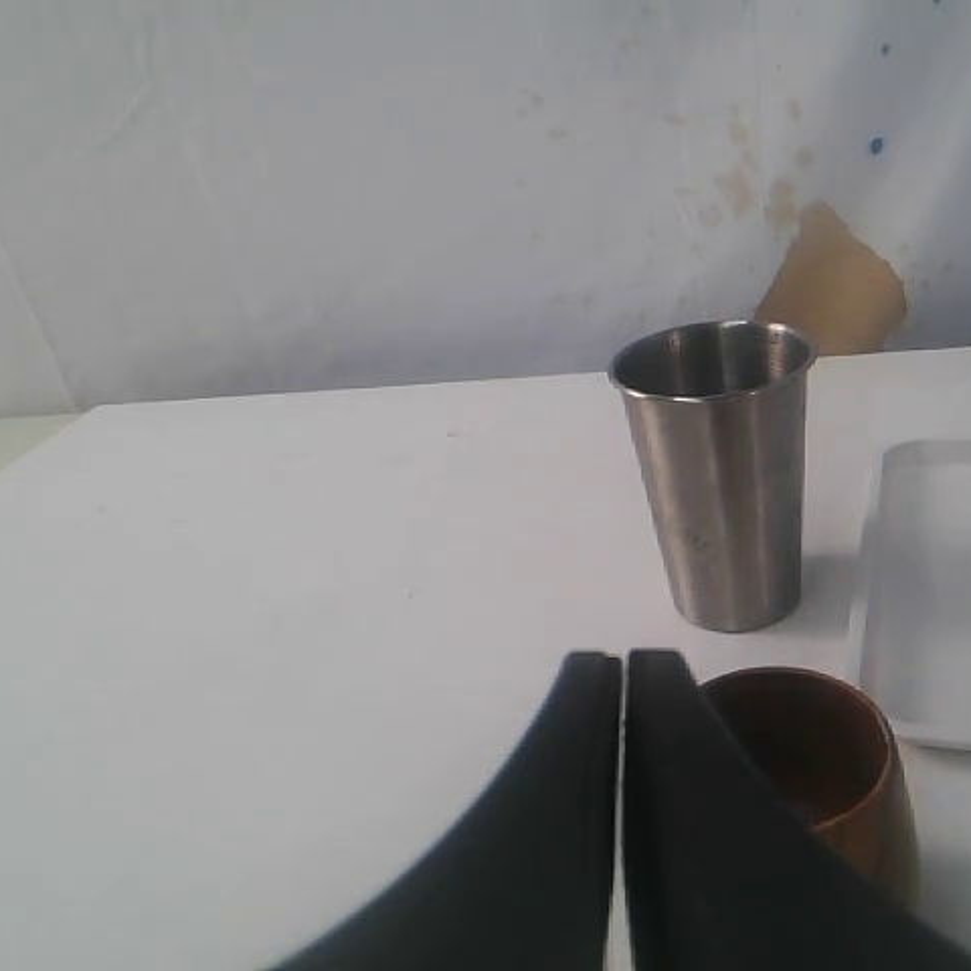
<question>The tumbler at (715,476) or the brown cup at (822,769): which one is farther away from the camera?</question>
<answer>The tumbler.</answer>
